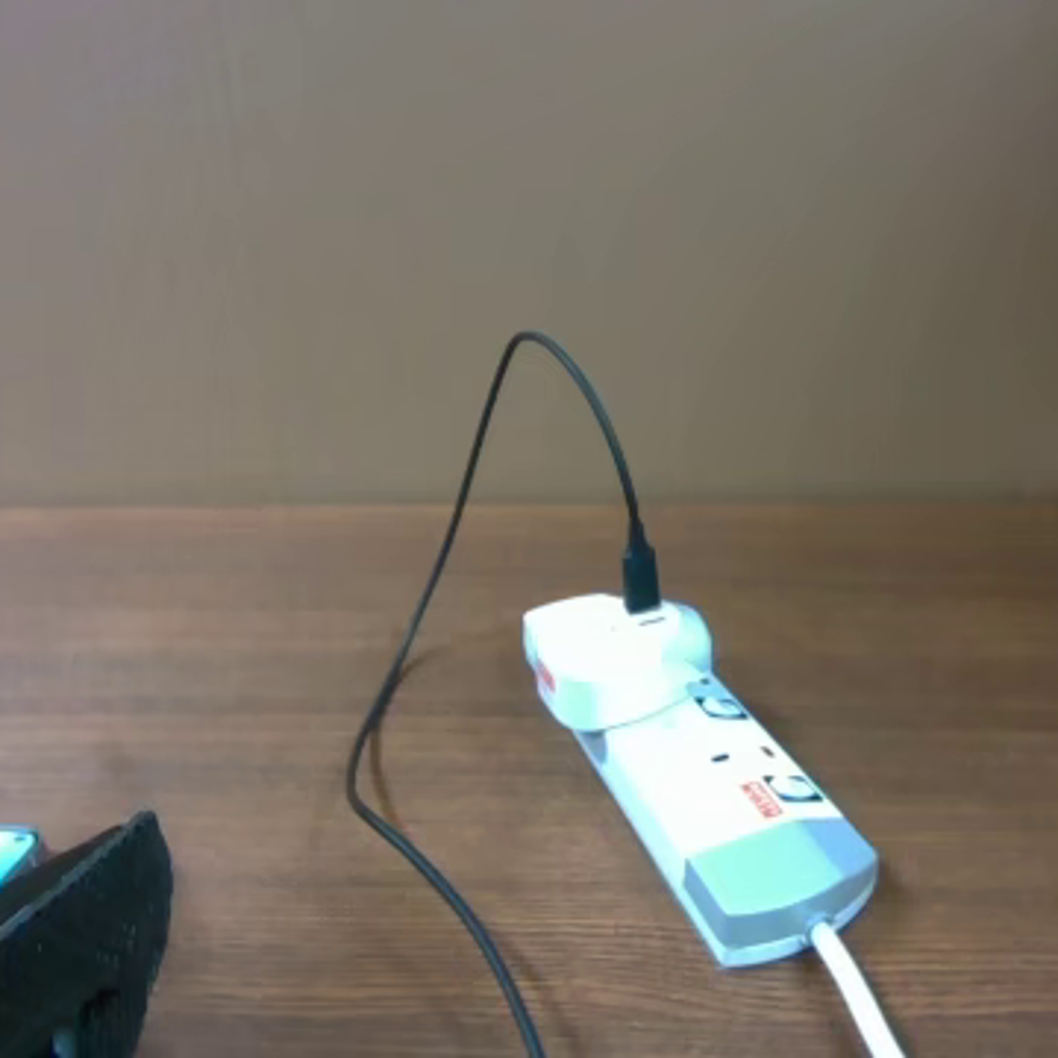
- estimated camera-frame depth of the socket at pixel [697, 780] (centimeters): 35.2
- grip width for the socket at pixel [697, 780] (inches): 2.6
